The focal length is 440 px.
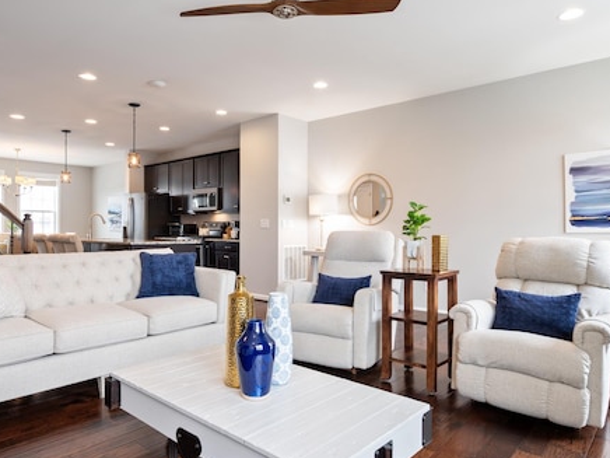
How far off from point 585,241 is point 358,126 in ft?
11.5

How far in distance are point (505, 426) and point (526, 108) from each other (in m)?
3.44

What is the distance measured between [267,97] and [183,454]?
4.45 meters

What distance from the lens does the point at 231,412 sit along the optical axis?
1506mm

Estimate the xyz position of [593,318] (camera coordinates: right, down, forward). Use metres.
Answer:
(1.57, 0.49, 2.47)

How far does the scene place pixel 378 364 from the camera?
340 centimetres

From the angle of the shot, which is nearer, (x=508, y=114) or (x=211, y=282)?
(x=211, y=282)

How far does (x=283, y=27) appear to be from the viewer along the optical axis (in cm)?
341

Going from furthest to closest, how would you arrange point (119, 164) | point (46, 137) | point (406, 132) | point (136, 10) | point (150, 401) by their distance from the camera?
point (119, 164), point (46, 137), point (406, 132), point (136, 10), point (150, 401)

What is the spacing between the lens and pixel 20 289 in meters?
2.80

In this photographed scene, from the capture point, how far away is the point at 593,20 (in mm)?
3448

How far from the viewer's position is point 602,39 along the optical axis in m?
3.81

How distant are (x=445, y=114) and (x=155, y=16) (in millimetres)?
3395

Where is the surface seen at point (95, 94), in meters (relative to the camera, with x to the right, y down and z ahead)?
(-2.50, -1.60, 5.08)

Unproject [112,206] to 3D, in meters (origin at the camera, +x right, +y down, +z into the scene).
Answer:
(-4.22, -0.49, 9.36)

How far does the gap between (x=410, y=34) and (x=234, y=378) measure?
3097mm

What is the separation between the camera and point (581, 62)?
4.32m

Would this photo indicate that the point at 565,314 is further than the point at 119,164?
No

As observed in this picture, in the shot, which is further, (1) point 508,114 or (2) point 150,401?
(1) point 508,114

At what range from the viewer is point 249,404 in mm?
1589

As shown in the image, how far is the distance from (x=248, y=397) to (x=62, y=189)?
1066 centimetres

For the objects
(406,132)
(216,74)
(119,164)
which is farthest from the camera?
(119,164)

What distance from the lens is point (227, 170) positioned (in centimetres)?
735
